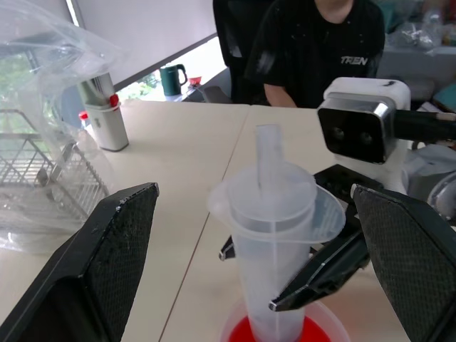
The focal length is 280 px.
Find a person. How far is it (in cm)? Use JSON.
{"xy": [320, 50], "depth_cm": 86.9}
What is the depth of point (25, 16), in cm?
28.4
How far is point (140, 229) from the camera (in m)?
0.082
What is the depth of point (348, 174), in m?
0.195
